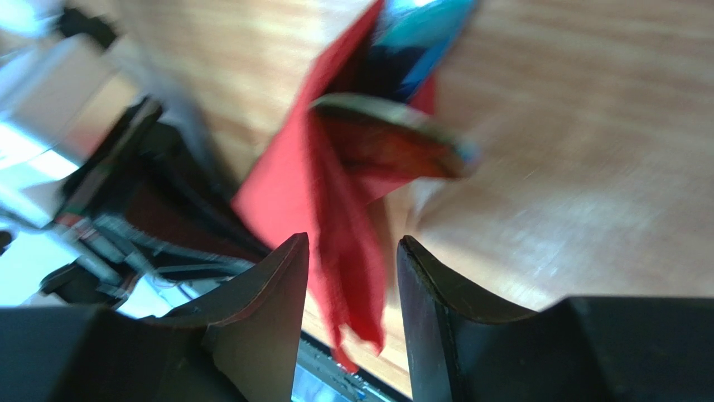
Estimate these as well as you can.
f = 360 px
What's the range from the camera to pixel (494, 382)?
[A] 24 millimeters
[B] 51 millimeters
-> B
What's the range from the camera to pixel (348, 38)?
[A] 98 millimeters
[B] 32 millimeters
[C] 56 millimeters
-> A
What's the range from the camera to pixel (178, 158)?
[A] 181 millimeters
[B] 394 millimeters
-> A
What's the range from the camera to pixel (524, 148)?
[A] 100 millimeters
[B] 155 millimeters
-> A
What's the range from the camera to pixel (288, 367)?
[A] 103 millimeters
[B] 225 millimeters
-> A
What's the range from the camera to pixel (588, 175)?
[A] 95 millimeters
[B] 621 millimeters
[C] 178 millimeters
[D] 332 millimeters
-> A
